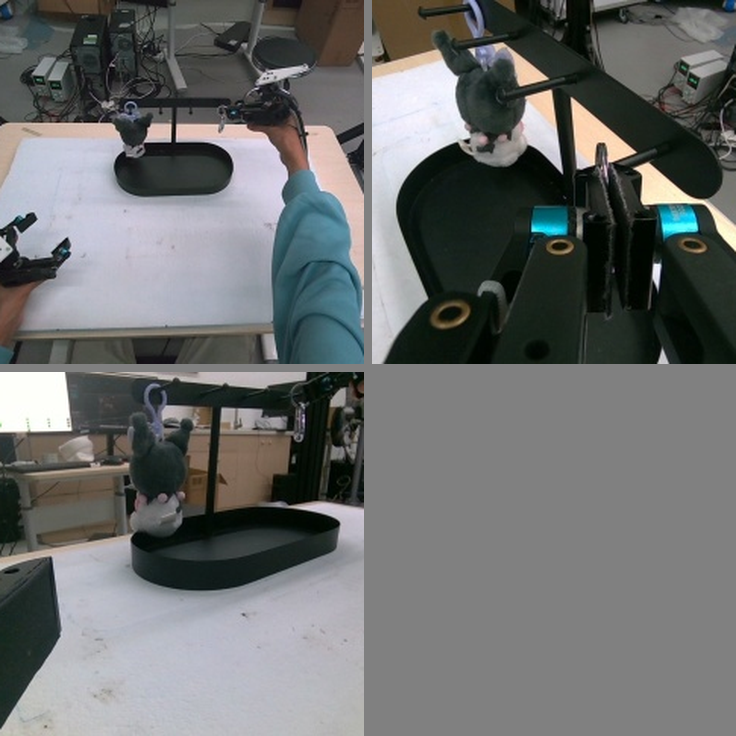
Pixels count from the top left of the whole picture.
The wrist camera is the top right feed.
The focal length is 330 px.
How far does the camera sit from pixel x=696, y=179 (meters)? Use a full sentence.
Pixel x=696, y=179 has a depth from the camera of 0.120 meters.
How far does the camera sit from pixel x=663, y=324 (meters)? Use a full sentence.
Pixel x=663, y=324 has a depth from the camera of 0.072 meters.
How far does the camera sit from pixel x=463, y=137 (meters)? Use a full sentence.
Pixel x=463, y=137 has a depth from the camera of 0.433 meters.
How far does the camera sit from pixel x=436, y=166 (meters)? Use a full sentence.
Pixel x=436, y=166 has a depth from the camera of 0.374 meters.
